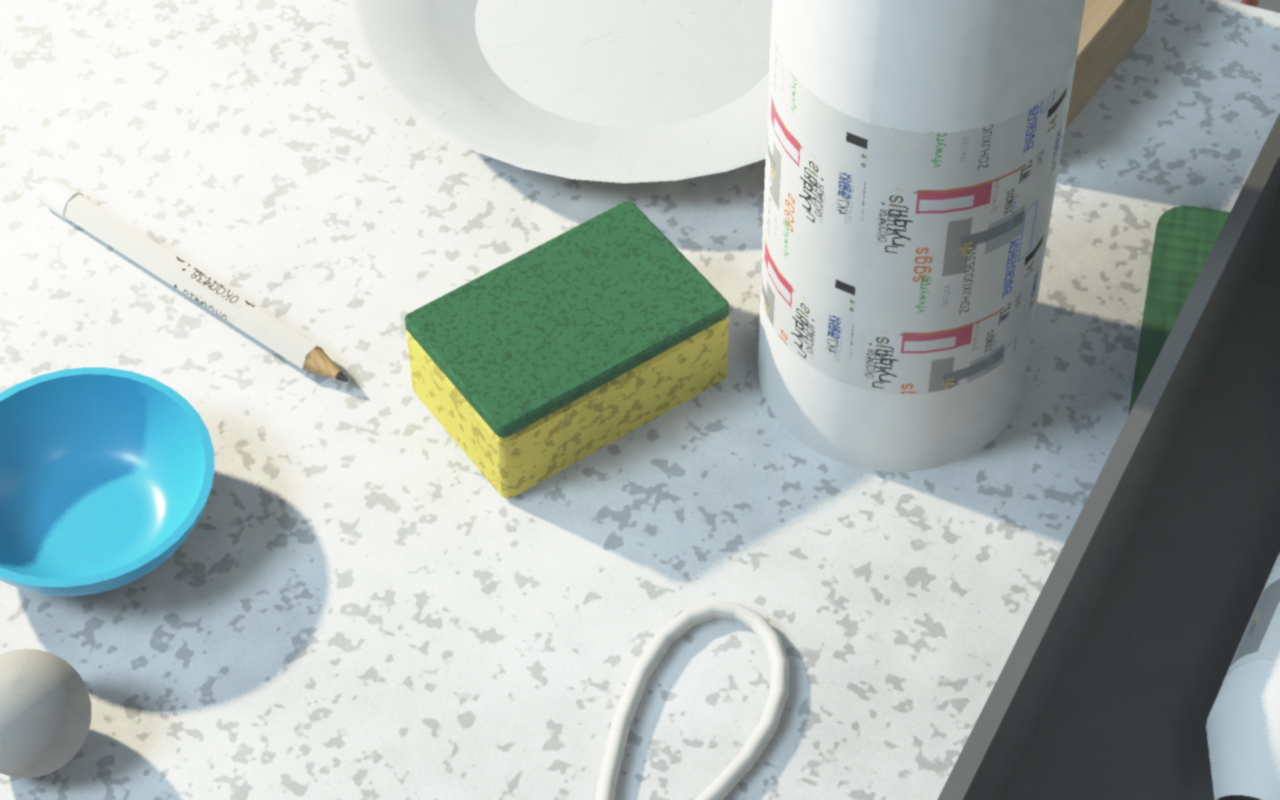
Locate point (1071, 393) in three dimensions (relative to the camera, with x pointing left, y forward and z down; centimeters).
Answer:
(-14.2, 90.0, -0.2)

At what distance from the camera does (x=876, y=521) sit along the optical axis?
0.87 m

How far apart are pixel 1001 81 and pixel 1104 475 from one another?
0.12 meters

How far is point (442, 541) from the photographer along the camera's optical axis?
86.4 cm

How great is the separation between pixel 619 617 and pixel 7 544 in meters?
0.19

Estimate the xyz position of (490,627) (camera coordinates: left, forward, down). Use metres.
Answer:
(0.046, 0.843, 0.070)

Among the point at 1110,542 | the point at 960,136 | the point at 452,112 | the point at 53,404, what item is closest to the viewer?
the point at 960,136

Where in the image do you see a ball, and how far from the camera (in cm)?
(40, 713), 78.5 cm

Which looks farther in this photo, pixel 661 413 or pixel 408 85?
pixel 408 85

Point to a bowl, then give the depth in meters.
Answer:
[97,479], 0.875 meters

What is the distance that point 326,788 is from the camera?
31.79 inches

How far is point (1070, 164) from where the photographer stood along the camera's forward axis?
0.96 meters

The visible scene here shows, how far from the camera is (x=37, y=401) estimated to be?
872mm

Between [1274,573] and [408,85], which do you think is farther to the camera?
[408,85]

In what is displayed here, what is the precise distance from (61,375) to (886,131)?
0.929 ft

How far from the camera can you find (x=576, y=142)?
0.96m

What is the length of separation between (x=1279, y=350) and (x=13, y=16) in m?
0.47

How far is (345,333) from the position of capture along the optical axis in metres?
0.92

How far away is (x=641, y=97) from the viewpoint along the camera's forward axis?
38.65 inches
